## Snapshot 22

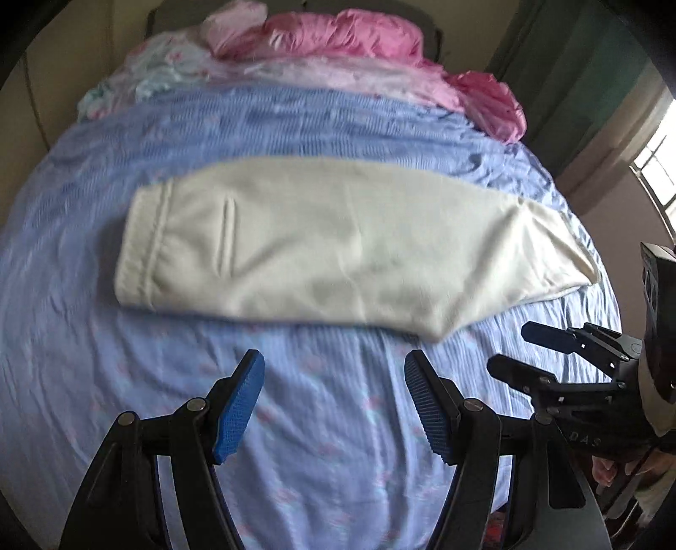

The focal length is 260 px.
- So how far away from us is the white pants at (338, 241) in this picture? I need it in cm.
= 28.6
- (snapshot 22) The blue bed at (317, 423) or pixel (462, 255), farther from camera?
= pixel (462, 255)
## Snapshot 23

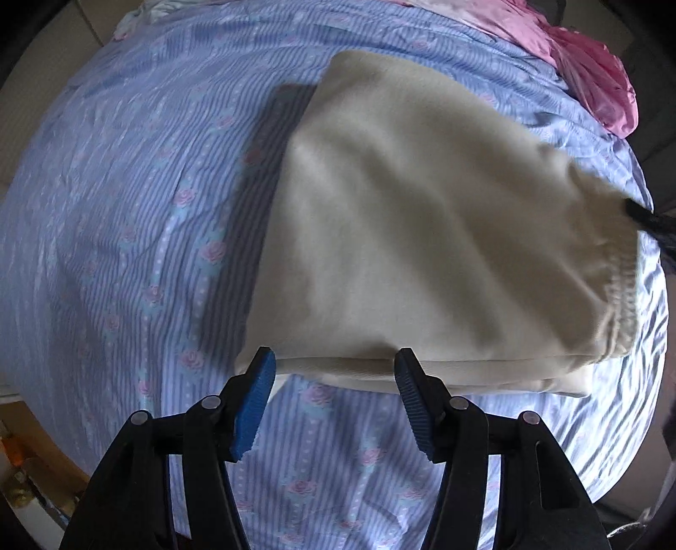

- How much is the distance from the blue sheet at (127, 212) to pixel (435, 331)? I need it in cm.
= 27.5
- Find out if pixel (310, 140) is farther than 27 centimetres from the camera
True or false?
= False
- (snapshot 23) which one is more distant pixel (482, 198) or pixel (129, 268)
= pixel (129, 268)
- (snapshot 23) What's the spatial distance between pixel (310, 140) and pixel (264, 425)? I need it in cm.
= 20.0
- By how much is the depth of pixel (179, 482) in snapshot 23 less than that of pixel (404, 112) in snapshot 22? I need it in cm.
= 33.8
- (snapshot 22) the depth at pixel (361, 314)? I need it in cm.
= 25.7
